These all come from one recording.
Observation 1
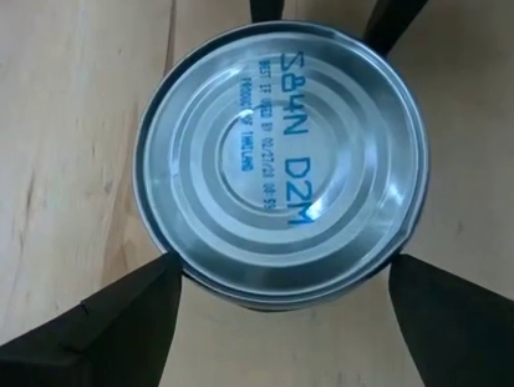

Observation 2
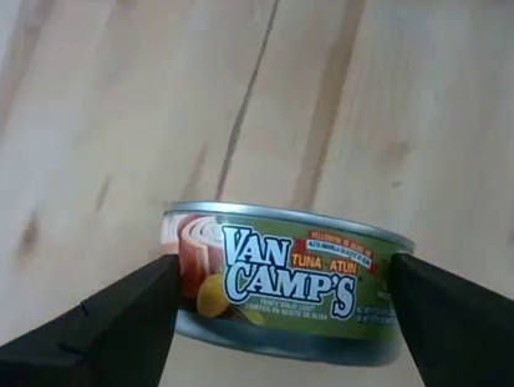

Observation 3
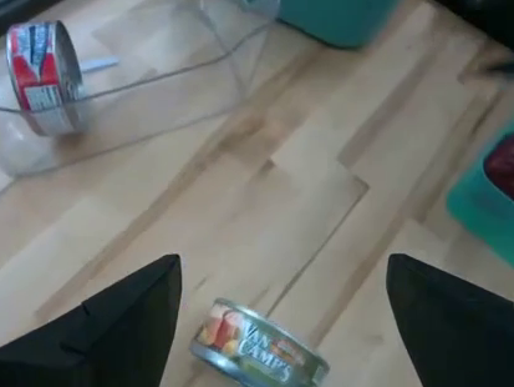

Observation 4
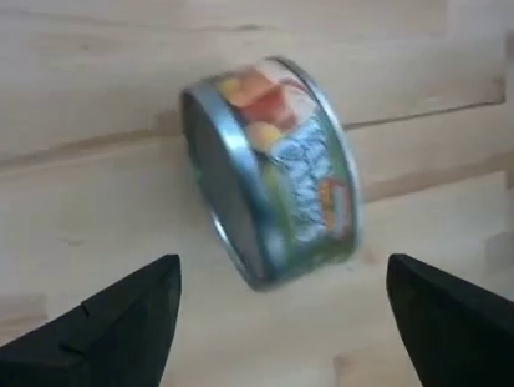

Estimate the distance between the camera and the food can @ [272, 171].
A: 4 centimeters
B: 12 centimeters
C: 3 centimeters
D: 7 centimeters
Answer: B: 12 centimeters
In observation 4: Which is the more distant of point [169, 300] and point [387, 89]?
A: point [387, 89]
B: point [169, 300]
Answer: A: point [387, 89]
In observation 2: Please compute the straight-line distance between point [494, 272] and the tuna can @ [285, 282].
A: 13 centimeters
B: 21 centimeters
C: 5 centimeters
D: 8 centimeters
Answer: A: 13 centimeters
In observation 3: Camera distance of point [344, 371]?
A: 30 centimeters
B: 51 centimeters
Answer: A: 30 centimeters
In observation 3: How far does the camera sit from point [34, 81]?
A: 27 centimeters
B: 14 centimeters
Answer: A: 27 centimeters
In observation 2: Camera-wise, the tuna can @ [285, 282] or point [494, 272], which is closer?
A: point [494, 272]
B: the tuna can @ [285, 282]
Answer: B: the tuna can @ [285, 282]
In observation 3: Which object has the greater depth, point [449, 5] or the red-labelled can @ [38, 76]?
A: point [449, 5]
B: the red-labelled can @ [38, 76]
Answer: A: point [449, 5]
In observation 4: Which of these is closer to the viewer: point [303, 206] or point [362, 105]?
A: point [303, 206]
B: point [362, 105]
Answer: A: point [303, 206]
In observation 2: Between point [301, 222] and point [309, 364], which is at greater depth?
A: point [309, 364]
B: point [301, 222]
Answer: A: point [309, 364]
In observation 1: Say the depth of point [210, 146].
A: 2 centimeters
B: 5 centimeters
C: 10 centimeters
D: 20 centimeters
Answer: C: 10 centimeters
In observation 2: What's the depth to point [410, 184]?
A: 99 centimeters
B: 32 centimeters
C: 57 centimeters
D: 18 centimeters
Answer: D: 18 centimeters
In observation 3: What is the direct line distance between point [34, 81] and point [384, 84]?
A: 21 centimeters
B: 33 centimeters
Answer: B: 33 centimeters
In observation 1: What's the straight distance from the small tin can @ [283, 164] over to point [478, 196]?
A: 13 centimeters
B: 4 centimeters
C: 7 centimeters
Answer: C: 7 centimeters
